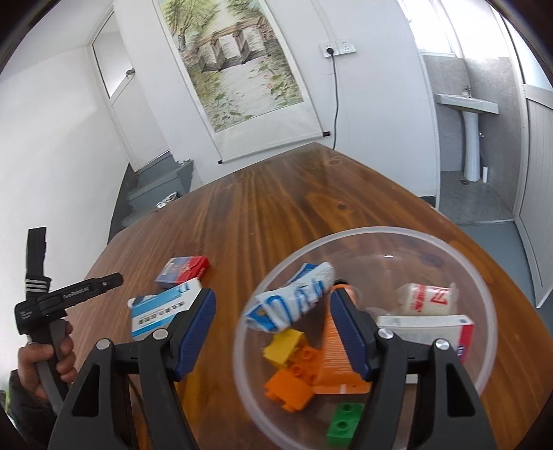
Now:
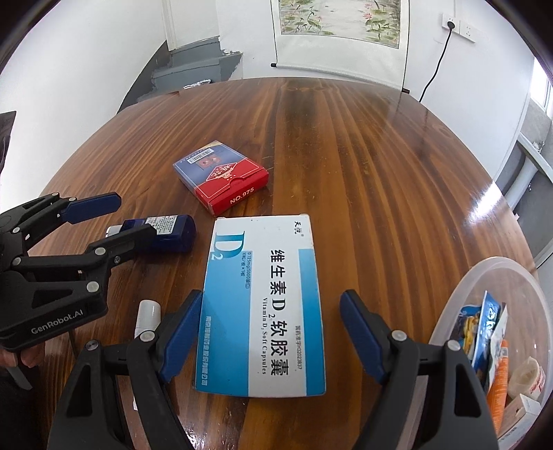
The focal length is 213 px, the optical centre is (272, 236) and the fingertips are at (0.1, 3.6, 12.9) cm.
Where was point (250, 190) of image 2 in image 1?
[202, 270]
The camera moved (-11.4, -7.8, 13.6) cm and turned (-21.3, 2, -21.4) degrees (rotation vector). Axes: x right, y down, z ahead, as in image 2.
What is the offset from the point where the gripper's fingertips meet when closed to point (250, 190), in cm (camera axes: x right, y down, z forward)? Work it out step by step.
Match in image 1: (202, 270)
Lens distortion: too large to triangulate
Estimated depth ≈ 17.9 cm
Right of the camera = (x − centre x) × depth / focal length = (250 − 272) × 17.9 / 213 = -1.8 cm
Down from the camera = (y − centre y) × depth / focal length = (190 − 236) × 17.9 / 213 = -3.9 cm
From the fingertips = (right, down, depth) − fingertips = (-1.8, -3.9, 17.9) − (0.1, 3.6, 12.9) = (-1.9, -7.5, 5.0) cm
Between the fingers? no
